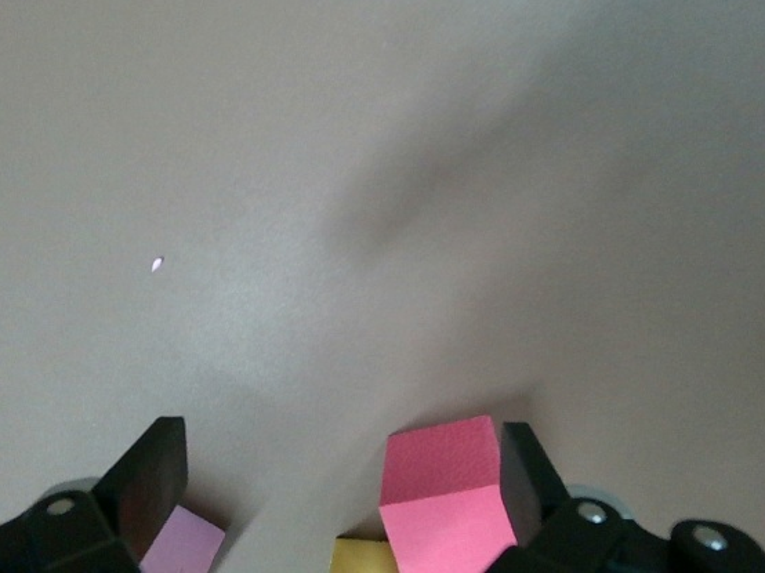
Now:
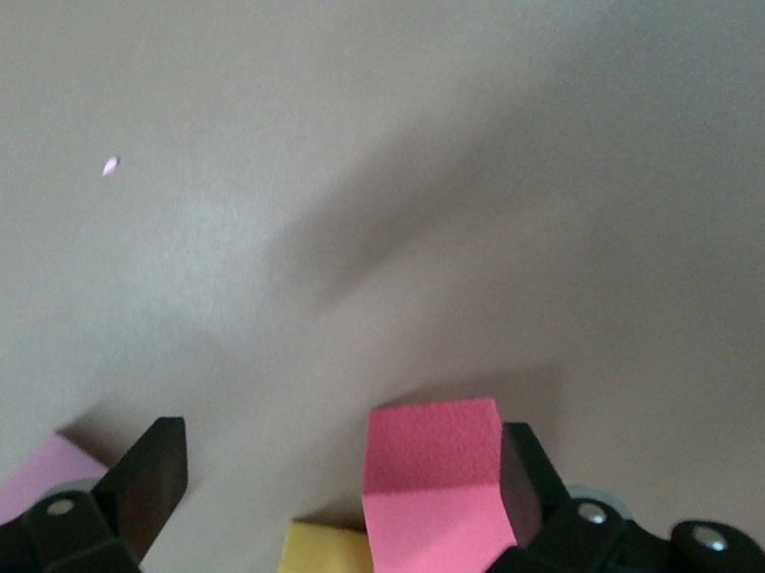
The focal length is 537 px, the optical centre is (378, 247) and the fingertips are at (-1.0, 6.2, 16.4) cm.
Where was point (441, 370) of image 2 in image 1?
[442, 396]
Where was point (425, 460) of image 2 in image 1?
[432, 472]
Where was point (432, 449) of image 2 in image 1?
[438, 462]
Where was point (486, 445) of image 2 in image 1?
[484, 454]
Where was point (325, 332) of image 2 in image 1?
[342, 374]
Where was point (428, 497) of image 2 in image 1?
[436, 503]
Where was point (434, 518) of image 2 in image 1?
[442, 522]
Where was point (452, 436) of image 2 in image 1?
[454, 450]
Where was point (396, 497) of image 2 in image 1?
[409, 505]
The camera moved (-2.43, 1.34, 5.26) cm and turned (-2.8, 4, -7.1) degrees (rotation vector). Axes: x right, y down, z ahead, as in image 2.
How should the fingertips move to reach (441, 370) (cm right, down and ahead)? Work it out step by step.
Match in image 1: (442, 396)
Lens distortion: small
Corrected for the turn = (442, 396) rotated by (2.8, -4, 7.1) degrees = (387, 372)
Shift in x = 387 - 441 = -54 px
Pixels from centre = 387 - 378 = 9 px
Depth = (focal length * move right - pixels from centre * move ahead) / shift = (537 * (-2.43) - 9 * 5.26) / (-54) = (-1304.91 - 47.34) / (-54) = -1352.25 / (-54) = 25.0 cm
Right of the camera = (x - centre x) * depth / focal length = (441 - 378) * 25.0 / 537 = 2.9 cm
Down from the camera = (y - centre y) * depth / focal length = (370 - 247) * 25.0 / 537 = 5.7 cm
Offset = (right, down, depth) - fingertips = (2.9, 5.7, 25.0) - (-1.0, 6.2, 16.4) = (3.9, -0.5, 8.6) cm
Would closing now pinch that exact spot? no
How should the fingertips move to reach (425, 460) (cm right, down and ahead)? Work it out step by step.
Match in image 1: (432, 472)
Lens distortion: small
Corrected for the turn = (432, 472) rotated by (2.8, -4, 7.1) degrees = (368, 444)
Shift in x = 368 - 425 = -57 px
Pixels from centre = 368 - 378 = -10 px
Depth = (focal length * move right - pixels from centre * move ahead) / shift = (537 * (-2.43) - (-10) * 5.26) / (-57) = (-1304.91 - (-52.6)) / (-57) = -1252.31 / (-57) = 22.0 cm
Right of the camera = (x - centre x) * depth / focal length = (425 - 378) * 22.0 / 537 = 1.9 cm
Down from the camera = (y - centre y) * depth / focal length = (460 - 247) * 22.0 / 537 = 8.7 cm
Offset = (right, down, depth) - fingertips = (1.9, 8.7, 22.0) - (-1.0, 6.2, 16.4) = (2.9, 2.5, 5.6) cm
Would closing now pinch that exact spot? no
